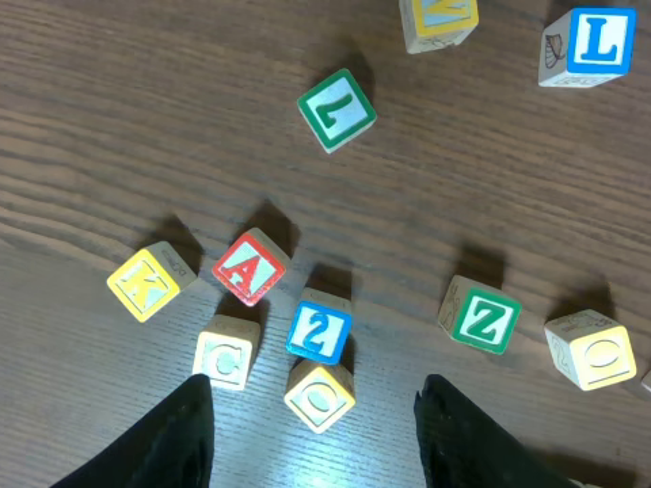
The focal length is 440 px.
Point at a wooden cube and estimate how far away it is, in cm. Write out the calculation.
Location: (586, 338)
Edges: (580, 312), (602, 387)
Size in the image = sqrt((602 - 580)**2 + (387 - 312)**2) = 78 px
Physical size ~ 4.1 cm
Depth = focal length * physical size / size in the image = 440 * 4.1 / 78 = 23.1 cm
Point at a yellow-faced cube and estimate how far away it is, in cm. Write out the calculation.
Location: (322, 393)
Edges: (296, 414), (343, 367)
Size in the image = sqrt((343 - 296)**2 + (414 - 367)**2) = 66 px
Physical size ~ 3.7 cm
Depth = focal length * physical size / size in the image = 440 * 3.7 / 66 = 24.7 cm
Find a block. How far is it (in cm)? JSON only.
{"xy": [586, 46], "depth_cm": 20.8}
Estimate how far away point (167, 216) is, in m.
0.26
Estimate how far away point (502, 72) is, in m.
0.24
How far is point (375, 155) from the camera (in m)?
0.25
